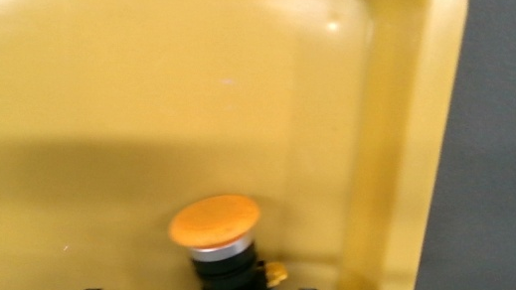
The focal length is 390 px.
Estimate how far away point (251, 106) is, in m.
0.174
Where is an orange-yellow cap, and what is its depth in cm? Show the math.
Pixel: (214, 221)
Opposite edges: (169, 231), (259, 213)
Size in pixels = sqrt((259 - 169)^2 + (231 - 213)^2) = 92 px
Actual size: about 3.8 cm
Distance = focal length * actual size / size in pixels = 390 * 3.8 / 92 = 16.1 cm
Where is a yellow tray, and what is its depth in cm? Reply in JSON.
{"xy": [99, 80], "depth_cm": 17.3}
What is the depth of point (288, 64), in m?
0.168
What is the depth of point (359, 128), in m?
0.173
